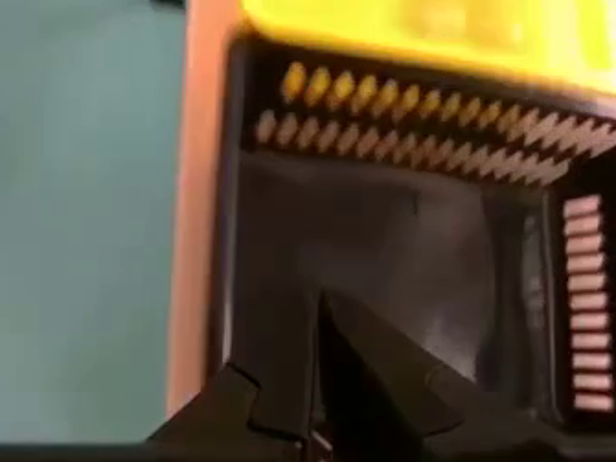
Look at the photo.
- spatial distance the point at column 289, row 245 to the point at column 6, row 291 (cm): 17.0
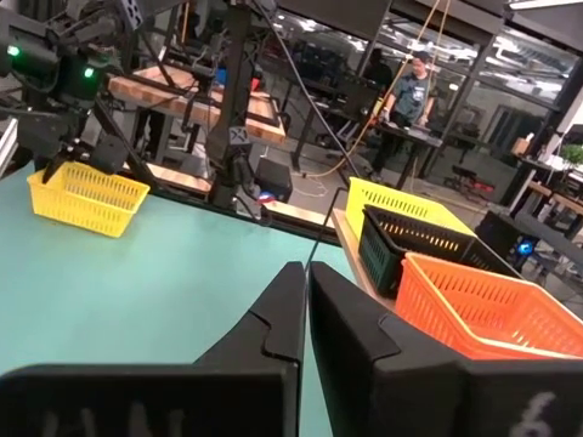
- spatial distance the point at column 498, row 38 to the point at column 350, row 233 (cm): 391.6
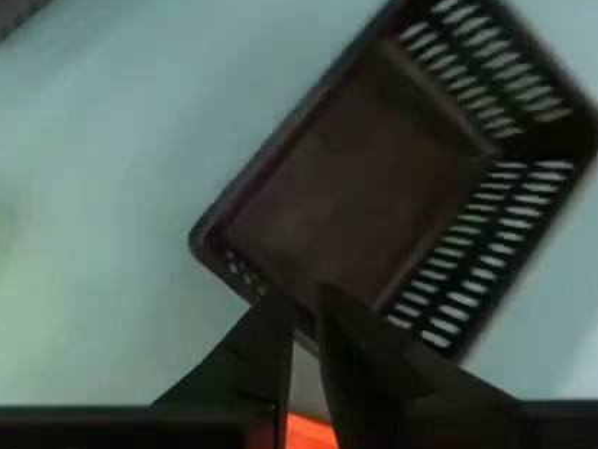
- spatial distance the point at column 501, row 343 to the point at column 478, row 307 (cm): 7.8
